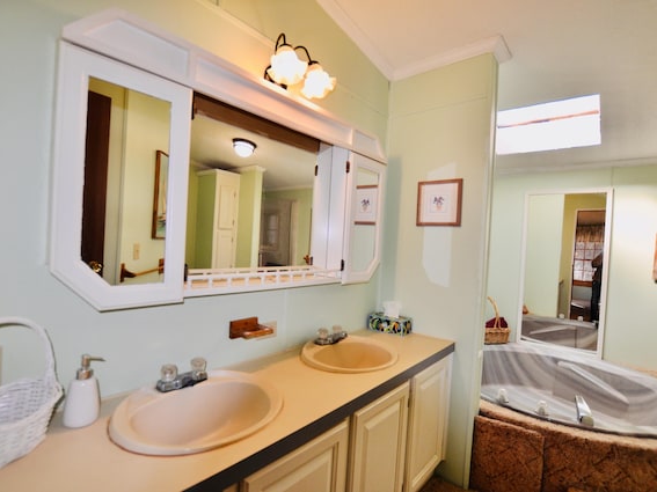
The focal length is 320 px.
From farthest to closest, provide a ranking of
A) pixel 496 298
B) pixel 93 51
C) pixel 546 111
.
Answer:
1. pixel 496 298
2. pixel 546 111
3. pixel 93 51

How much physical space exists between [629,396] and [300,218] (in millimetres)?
3005

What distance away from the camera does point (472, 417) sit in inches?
74.6

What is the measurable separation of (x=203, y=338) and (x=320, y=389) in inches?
20.1

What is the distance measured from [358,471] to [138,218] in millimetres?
1253

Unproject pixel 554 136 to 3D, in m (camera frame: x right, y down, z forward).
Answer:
(2.07, -1.01, 2.86)

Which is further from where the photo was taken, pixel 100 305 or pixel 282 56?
pixel 282 56

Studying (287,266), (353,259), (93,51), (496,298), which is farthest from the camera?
(496,298)

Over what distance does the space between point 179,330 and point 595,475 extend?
2.26 metres

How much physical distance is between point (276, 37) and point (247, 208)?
2.74 ft

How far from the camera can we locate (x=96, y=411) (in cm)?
94

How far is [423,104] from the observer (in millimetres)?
2078

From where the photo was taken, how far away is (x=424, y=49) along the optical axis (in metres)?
1.95

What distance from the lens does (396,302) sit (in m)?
2.12

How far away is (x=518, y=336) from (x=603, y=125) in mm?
2210

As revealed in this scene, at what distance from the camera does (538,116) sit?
8.68 ft

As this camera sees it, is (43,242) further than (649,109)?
No

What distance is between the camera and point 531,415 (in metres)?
1.93

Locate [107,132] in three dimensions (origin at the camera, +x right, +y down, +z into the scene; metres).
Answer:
(-0.71, -0.36, 1.02)

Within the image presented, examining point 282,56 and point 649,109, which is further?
point 649,109

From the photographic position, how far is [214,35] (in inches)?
50.0

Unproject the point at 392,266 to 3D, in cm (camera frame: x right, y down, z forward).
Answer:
(45, 15, 220)

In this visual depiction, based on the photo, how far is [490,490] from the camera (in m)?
1.84
